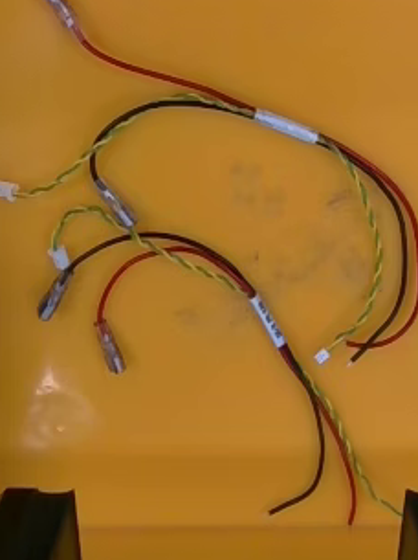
* **greater camera distance (the surface at (206, 430), the surface at (268, 39)):** The surface at (206, 430).
* **the surface at (178, 280) observed depth:** 0.281 m.
* **sensor-to-surface at (136, 208) distance:** 0.267 m.
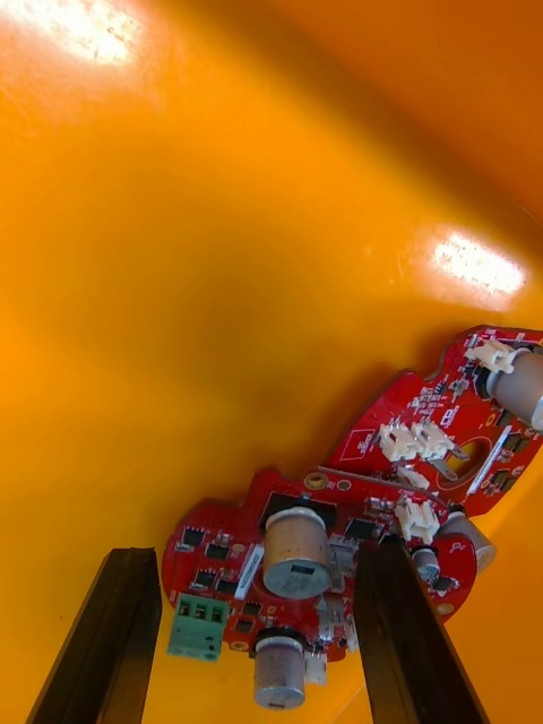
* **greater camera distance (the surface at (403, 51), the surface at (207, 295)):** The surface at (207, 295).
* **the surface at (313, 571) observed depth:** 0.104 m.
* **sensor-to-surface at (335, 453) distance:** 0.110 m.
